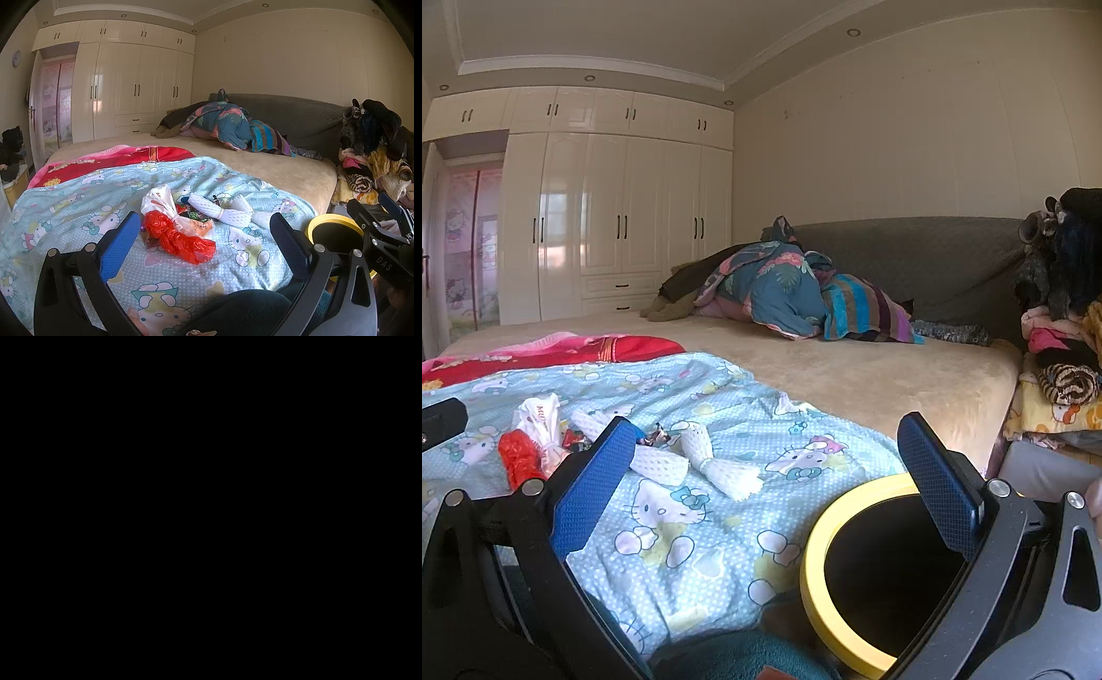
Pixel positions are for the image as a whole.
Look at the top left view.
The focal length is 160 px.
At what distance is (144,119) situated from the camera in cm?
269.6

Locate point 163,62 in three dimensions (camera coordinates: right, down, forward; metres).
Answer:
(-0.838, -2.099, 2.495)

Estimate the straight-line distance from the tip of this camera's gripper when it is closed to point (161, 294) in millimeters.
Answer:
178

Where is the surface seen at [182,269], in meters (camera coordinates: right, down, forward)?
(-0.040, 0.169, 0.230)

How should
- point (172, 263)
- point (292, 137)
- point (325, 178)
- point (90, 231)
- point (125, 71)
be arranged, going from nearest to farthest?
1. point (172, 263)
2. point (90, 231)
3. point (325, 178)
4. point (292, 137)
5. point (125, 71)

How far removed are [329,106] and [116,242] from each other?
6.440 ft

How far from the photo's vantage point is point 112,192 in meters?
0.448

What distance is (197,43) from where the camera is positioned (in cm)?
269.0

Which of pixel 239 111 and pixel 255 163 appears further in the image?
pixel 239 111

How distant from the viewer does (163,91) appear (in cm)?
273.7

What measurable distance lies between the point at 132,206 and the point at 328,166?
139.0 centimetres

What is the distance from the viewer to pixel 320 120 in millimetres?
1292

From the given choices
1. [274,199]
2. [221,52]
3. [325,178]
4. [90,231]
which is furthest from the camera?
[221,52]

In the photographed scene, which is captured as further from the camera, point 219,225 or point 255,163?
point 255,163

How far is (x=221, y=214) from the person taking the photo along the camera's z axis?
0.347 meters

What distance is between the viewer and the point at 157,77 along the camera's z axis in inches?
100.45

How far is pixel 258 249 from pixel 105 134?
2.831 m

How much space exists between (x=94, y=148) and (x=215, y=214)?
4.102 ft

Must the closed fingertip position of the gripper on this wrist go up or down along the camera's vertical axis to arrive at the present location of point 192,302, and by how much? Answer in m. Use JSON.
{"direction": "down", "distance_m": 0.164}

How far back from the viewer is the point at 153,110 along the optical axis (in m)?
2.744

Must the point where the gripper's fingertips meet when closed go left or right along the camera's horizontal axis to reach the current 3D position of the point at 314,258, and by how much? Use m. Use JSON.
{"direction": "right", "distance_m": 0.056}

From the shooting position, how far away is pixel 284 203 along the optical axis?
0.464 meters

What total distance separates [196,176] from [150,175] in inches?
7.19

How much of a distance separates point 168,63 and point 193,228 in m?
3.275

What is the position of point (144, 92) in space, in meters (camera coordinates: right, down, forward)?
(-1.117, -1.422, 2.517)

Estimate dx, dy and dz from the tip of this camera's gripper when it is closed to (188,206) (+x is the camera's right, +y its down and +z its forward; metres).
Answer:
(-0.042, 0.052, 0.243)

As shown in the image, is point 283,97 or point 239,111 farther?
point 283,97
